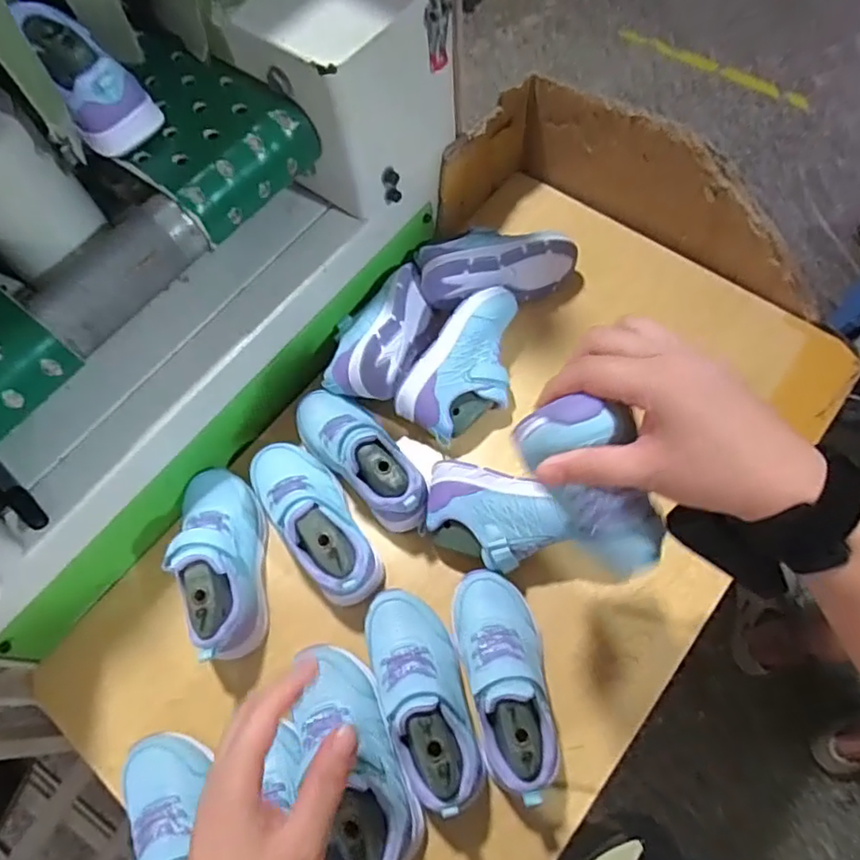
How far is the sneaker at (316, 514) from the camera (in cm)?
58.4
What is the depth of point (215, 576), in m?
0.540
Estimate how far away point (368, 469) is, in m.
0.575
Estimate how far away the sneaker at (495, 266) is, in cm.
69.4
